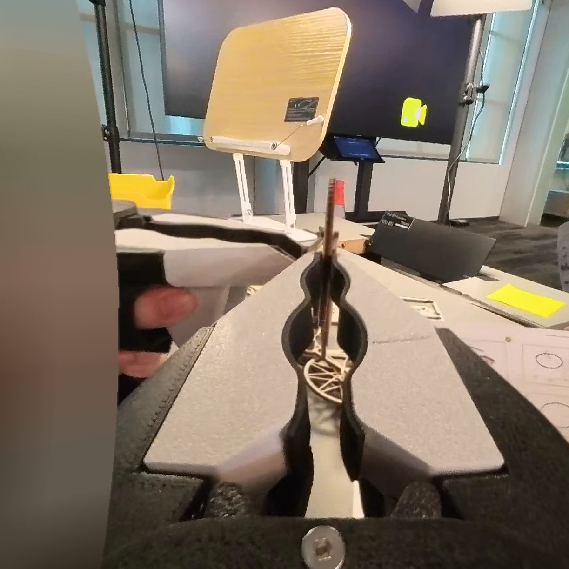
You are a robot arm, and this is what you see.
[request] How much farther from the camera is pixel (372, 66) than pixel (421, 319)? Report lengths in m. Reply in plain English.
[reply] Pixel (372, 66) is 1.68 m farther back.
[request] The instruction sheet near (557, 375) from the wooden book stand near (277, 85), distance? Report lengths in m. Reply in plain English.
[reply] Estimated: 0.63 m.
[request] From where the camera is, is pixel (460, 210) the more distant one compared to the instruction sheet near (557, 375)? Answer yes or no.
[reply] Yes.
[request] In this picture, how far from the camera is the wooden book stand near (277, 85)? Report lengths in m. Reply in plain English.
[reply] It's 0.67 m away.
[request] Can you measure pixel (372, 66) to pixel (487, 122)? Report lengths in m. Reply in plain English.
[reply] It's about 3.49 m.
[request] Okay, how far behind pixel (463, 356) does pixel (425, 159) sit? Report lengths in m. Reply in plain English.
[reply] The gap is 4.00 m.
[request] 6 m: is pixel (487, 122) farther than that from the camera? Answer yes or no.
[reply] No.
